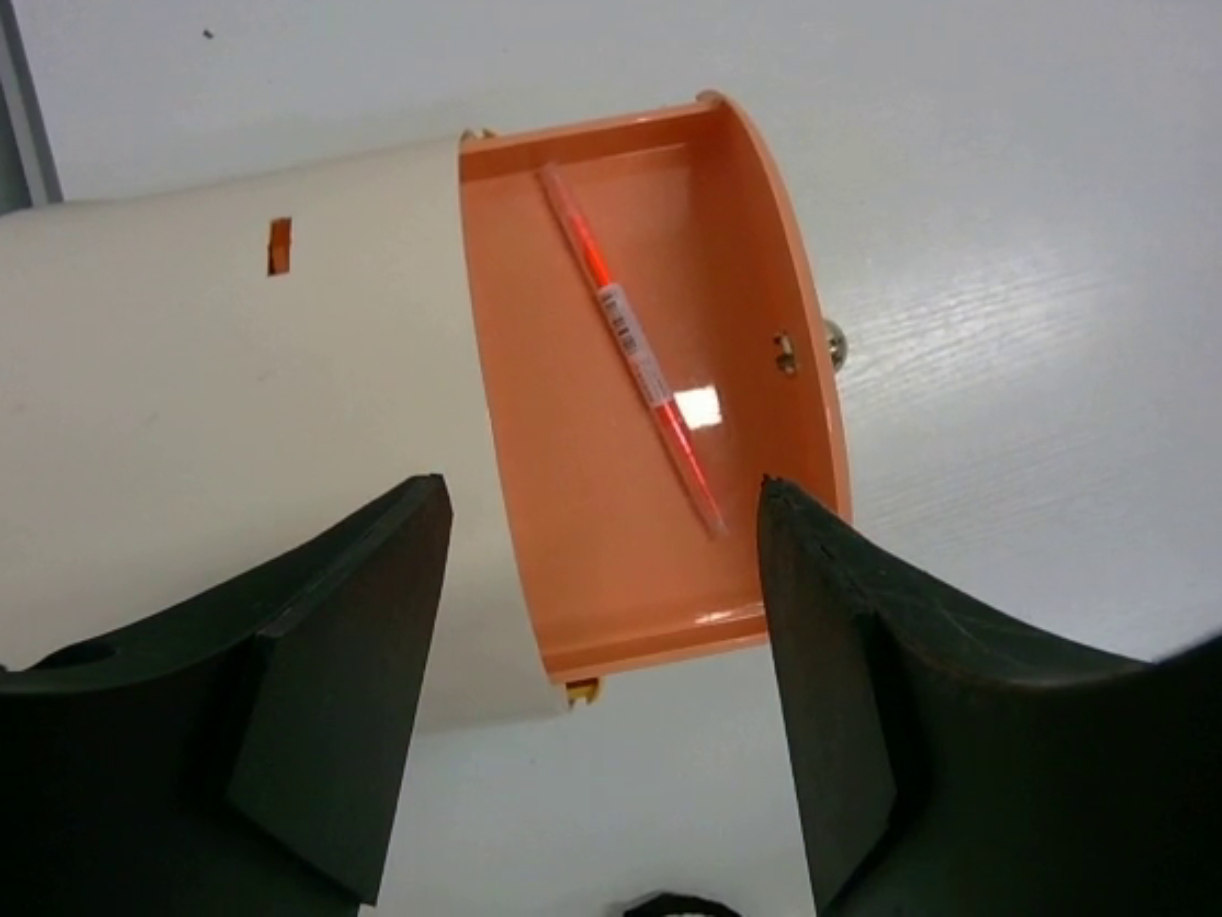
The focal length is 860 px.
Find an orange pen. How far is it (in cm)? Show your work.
Pixel: (613, 301)
Edges: (548, 166), (724, 534)
Size in the image = √((724 − 548)² + (534 − 166)²) = 408 px
Physical size ≈ 14.8 cm
Depth = focal length × physical size ÷ size in the image = 860 × 14.8 ÷ 408 = 31.2 cm
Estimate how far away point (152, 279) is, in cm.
25.4
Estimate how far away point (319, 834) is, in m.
0.09
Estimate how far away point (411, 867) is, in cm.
47.0
